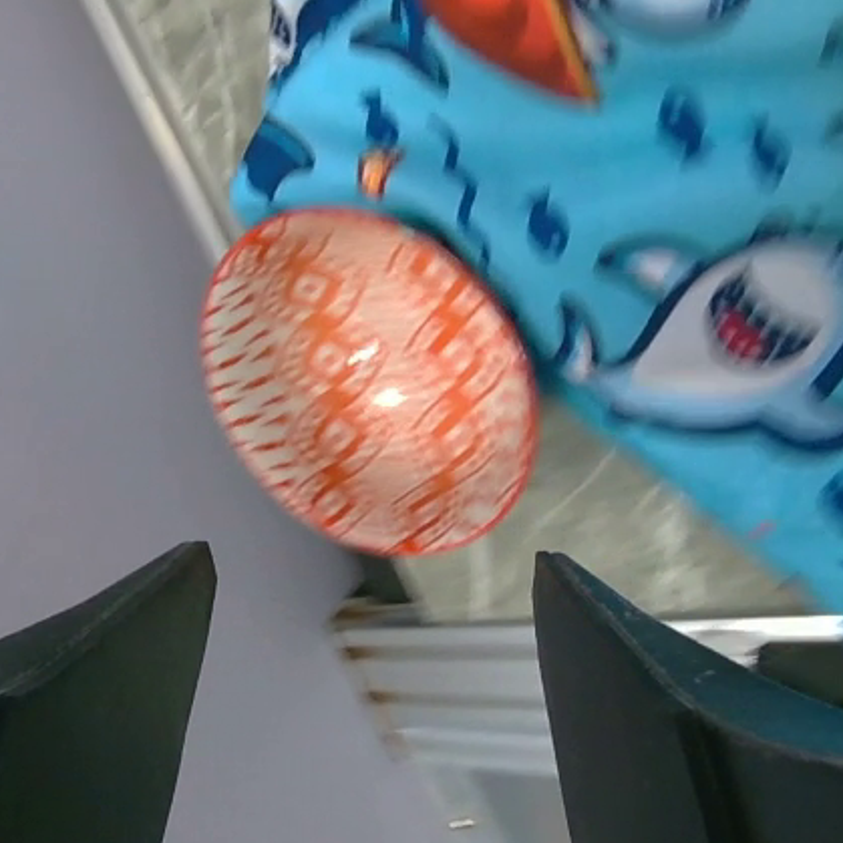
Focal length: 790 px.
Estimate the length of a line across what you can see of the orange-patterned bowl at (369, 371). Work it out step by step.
Actual size: about 11.6 cm
Edge pixels: (234, 246), (504, 516)
Size in pixels = sqrt((504 - 234)^2 + (516 - 246)^2) = 382 px
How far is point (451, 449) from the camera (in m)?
0.280
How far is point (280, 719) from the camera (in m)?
0.365
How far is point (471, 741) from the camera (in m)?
0.393
